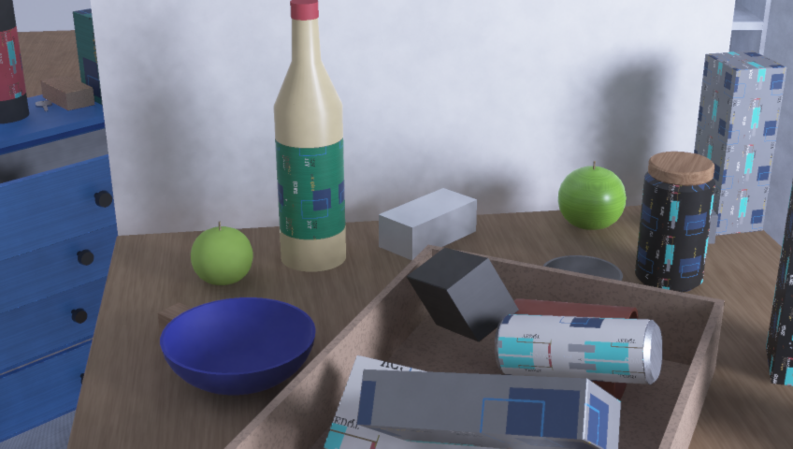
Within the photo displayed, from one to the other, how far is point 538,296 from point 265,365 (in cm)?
27.9

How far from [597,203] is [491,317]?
37.3 centimetres

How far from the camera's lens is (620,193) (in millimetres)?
1298

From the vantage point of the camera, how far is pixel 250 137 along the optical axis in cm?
138.2

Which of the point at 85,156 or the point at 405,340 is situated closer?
the point at 405,340

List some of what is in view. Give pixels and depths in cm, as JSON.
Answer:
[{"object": "jar", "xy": [675, 221], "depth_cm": 113.8}, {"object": "box", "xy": [489, 410], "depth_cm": 73.6}]

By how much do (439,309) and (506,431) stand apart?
0.282 meters

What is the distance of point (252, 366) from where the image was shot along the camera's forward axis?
1034mm

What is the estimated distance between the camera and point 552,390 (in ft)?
2.368

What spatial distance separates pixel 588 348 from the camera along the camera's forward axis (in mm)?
887

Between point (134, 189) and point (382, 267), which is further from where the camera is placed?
point (134, 189)

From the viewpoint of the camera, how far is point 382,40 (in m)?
1.354

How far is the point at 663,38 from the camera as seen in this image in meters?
1.405

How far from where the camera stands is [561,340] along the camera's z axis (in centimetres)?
89.9

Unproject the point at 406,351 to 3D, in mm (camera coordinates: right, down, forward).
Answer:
(10, 125, 1061)

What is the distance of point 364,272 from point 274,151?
256 mm

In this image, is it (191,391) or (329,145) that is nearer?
(191,391)

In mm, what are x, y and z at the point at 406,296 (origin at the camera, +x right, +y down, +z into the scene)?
(10, 71, 1063)
